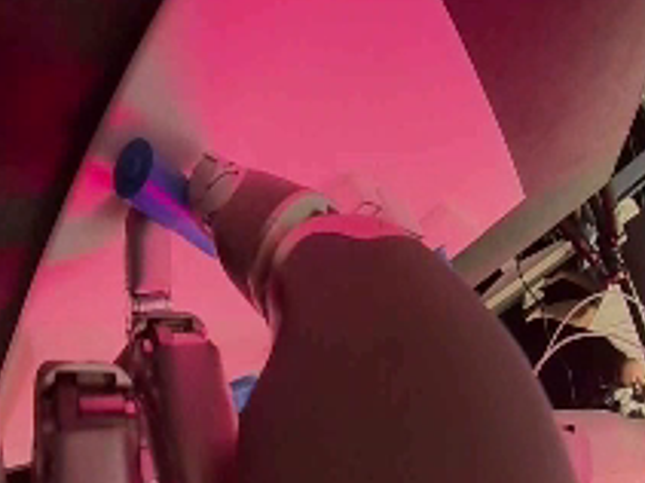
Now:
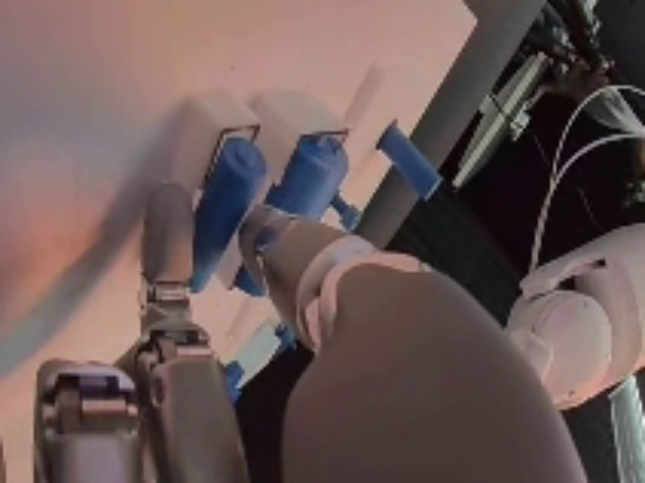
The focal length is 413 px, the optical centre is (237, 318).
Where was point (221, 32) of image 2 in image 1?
[384, 142]
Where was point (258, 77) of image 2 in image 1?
[386, 177]
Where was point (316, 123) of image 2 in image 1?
[408, 223]
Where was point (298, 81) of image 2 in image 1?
[403, 189]
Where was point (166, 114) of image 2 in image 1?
[336, 173]
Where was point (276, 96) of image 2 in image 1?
[389, 193]
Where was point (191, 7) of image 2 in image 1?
[379, 122]
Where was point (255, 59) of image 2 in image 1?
[390, 165]
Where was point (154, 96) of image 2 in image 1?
[337, 159]
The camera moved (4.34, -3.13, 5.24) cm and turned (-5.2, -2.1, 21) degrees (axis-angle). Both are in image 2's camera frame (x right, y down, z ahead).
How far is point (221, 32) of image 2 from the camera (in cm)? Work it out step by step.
In image 1: (384, 142)
Lens distortion: too large to triangulate
Estimated depth ≈ 9.9 cm
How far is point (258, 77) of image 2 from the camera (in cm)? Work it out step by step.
In image 1: (386, 177)
Lens distortion: too large to triangulate
Estimated depth ≈ 12.3 cm
